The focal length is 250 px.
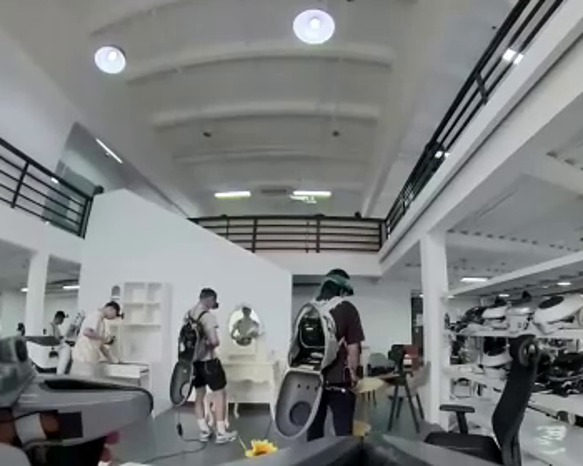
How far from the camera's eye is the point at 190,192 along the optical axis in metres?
8.891

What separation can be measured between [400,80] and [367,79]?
82.9 cm

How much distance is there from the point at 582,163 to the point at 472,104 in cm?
126.8

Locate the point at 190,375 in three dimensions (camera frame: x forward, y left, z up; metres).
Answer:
(2.163, 1.029, -1.259)

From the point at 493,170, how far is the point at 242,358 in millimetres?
3624

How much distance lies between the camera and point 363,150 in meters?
6.928

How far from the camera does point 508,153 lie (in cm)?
135.6

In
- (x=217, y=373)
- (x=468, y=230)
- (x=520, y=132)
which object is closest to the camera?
(x=520, y=132)

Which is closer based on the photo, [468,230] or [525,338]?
[525,338]

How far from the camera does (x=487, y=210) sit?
8.256 ft

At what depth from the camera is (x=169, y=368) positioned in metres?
3.423

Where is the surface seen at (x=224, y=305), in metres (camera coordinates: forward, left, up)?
(3.741, 1.035, -1.025)

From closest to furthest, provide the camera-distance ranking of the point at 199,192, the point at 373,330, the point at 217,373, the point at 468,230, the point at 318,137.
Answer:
the point at 217,373
the point at 468,230
the point at 373,330
the point at 318,137
the point at 199,192

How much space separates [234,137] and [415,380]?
6.888 meters

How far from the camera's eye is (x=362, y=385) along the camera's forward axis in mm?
1758

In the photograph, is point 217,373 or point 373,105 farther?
point 373,105

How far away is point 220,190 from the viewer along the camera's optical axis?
357.25 inches

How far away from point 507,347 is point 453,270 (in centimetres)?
347.0

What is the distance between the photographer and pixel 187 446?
1939mm

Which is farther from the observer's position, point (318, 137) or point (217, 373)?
point (318, 137)

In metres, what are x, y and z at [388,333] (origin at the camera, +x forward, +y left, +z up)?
(5.430, -2.311, -2.388)

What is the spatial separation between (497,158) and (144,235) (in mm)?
4715

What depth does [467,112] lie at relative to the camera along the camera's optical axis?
2.445 metres
